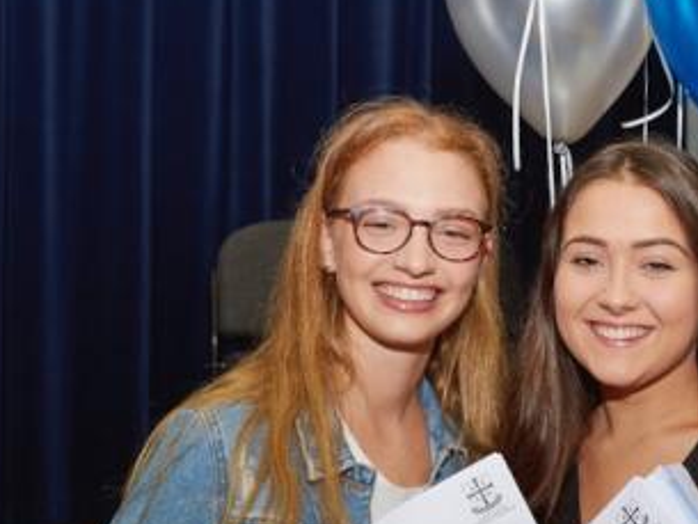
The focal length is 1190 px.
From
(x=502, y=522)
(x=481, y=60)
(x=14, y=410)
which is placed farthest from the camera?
(x=14, y=410)

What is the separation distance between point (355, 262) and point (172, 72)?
8.75 feet

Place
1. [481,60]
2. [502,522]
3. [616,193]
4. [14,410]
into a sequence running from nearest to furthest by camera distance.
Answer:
[502,522]
[616,193]
[481,60]
[14,410]

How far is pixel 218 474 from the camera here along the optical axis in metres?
0.96

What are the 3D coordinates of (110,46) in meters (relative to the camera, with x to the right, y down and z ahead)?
(-0.65, -0.59, 3.51)

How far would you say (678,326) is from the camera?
101 centimetres

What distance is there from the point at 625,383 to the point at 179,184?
8.81 feet

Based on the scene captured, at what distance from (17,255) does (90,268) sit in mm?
192

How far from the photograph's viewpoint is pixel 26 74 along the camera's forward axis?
345 centimetres

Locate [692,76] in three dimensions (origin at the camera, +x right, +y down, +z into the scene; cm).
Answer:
(55, -30, 188)

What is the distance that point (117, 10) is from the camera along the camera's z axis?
3515mm

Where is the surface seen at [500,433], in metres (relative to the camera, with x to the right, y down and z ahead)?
(0.14, 0.17, 1.14)

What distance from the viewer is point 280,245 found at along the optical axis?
2655mm

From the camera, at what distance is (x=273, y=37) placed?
363 cm

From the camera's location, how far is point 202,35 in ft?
11.8

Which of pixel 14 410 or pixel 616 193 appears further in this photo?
pixel 14 410

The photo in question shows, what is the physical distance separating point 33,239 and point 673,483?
279 centimetres

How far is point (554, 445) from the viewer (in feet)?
3.66

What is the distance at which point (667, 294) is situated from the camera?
1008mm

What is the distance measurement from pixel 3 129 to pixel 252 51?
2.40 ft

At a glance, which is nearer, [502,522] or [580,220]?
[502,522]

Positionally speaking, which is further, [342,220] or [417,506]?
[342,220]

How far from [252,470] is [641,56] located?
5.53ft
